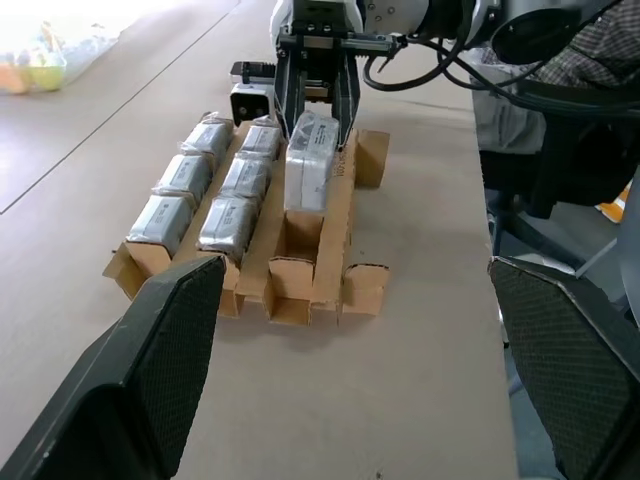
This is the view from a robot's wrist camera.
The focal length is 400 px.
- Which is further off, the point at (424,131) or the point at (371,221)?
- the point at (424,131)
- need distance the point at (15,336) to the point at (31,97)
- 33.4 cm
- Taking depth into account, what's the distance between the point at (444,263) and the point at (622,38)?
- 76.4 cm
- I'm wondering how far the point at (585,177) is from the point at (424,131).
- 65.7 cm
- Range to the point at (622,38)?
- 72.3 cm
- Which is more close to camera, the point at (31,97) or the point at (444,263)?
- the point at (444,263)
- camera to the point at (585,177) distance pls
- 85.2 cm
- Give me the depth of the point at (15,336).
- 22.6 cm
